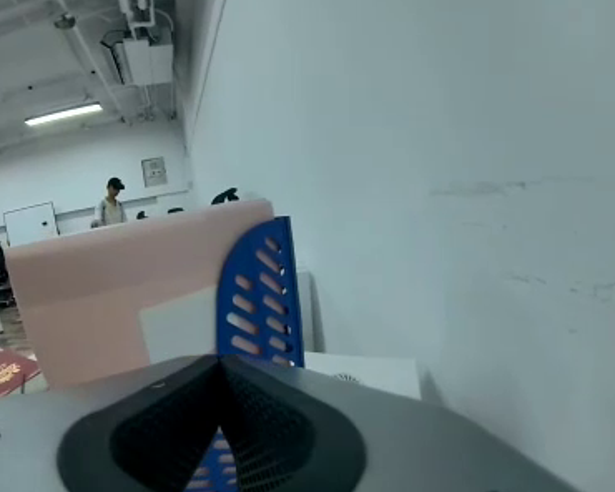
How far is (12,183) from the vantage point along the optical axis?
268.6cm

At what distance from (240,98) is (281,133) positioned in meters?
0.53

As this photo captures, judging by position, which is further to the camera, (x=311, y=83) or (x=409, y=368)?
(x=311, y=83)

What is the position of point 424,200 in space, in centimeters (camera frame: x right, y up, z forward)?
(21.2, 7.7, 46.1)

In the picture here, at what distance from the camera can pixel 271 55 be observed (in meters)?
0.79

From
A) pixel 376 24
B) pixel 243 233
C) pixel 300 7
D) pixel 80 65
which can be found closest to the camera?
pixel 243 233

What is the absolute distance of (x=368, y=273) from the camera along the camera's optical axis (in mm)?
641

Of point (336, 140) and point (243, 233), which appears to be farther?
point (336, 140)

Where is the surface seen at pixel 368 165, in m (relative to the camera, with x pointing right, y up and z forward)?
(0.140, 0.174, 0.566)

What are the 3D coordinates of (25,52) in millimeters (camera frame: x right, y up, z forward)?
(-3360, 2598, 1292)

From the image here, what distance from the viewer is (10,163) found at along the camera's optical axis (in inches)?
101.54

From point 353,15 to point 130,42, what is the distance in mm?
2711

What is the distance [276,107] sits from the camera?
865 millimetres

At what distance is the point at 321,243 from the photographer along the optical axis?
2.674 ft

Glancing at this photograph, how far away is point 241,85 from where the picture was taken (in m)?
1.11

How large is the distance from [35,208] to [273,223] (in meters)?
6.14

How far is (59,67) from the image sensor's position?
1.92 metres

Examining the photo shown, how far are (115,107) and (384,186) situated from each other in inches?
207.97

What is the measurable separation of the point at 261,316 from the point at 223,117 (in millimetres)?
1705

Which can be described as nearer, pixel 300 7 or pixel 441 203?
pixel 441 203

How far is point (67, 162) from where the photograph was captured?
3.35 m

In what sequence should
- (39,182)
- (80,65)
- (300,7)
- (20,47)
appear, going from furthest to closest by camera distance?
(39,182)
(80,65)
(20,47)
(300,7)

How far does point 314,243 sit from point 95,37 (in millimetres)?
3653
